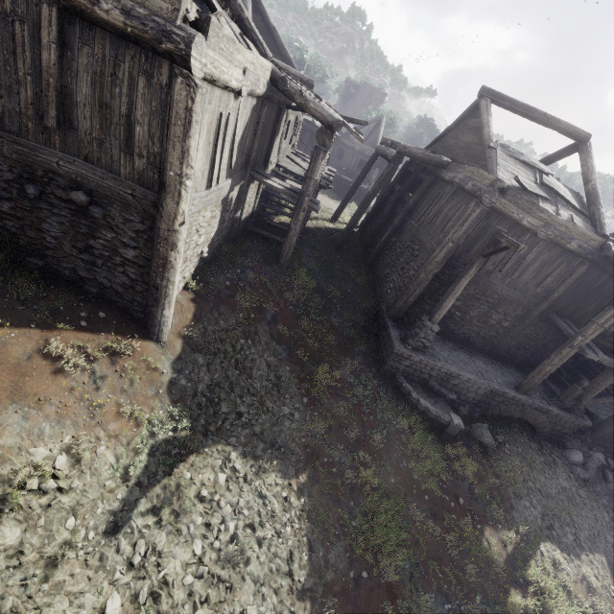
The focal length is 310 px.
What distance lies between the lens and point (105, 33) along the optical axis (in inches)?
181

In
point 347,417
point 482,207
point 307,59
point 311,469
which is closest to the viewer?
point 311,469

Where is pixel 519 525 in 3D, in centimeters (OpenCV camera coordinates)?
(633, 650, 914)

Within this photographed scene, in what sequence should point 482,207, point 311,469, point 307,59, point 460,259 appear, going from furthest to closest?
point 307,59 > point 460,259 > point 482,207 > point 311,469

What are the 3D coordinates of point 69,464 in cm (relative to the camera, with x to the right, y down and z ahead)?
(-386, 257, 500)

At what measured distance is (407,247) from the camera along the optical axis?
1379cm

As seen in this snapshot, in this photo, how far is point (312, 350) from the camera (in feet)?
34.6

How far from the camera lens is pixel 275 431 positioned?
26.3ft

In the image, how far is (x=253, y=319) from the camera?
9344 millimetres

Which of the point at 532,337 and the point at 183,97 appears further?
the point at 532,337

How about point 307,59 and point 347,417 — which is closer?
point 347,417

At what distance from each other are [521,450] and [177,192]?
45.8 feet

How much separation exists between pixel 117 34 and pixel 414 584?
464 inches

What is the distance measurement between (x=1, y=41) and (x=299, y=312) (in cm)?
871

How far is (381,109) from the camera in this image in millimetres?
41500

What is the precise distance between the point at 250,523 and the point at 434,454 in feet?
19.0

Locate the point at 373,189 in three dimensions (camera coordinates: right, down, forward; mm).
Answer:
(3205, -5649, 14758)

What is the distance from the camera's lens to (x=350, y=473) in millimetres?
7906

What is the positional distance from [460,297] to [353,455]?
7603 mm

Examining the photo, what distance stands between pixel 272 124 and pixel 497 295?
1073 cm

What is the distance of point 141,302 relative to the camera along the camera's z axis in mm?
6621

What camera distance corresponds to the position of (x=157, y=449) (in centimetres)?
636
